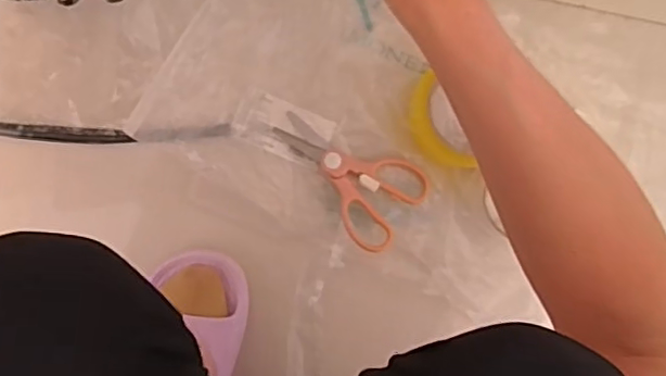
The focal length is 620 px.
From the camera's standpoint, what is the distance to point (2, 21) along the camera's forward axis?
520 millimetres

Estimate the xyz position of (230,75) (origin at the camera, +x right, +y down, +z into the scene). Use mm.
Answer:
(-92, -101, 555)

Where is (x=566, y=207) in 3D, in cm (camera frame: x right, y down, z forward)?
(11.2, 0.9, 29.5)

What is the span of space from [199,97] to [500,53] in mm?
312

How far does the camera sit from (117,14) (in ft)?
1.70

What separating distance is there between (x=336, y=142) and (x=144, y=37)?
0.19m

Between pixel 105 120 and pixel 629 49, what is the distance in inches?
18.94

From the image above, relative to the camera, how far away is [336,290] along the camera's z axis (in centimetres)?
57.0

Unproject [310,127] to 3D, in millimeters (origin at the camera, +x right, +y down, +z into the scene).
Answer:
(-20, -55, 563)

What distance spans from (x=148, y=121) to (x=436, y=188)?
10.16 inches

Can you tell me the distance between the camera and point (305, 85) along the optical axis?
56.1 cm

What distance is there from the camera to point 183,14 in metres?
0.54

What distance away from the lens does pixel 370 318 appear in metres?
0.57

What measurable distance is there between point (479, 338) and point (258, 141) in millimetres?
335

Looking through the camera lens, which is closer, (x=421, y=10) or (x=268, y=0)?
(x=421, y=10)

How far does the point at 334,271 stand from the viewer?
1.872 ft

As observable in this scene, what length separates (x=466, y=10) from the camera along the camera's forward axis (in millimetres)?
282

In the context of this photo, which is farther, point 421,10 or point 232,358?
point 232,358

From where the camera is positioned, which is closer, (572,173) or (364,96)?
(572,173)

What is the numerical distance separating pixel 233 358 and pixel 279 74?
0.26 m

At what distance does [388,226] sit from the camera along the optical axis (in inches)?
21.97
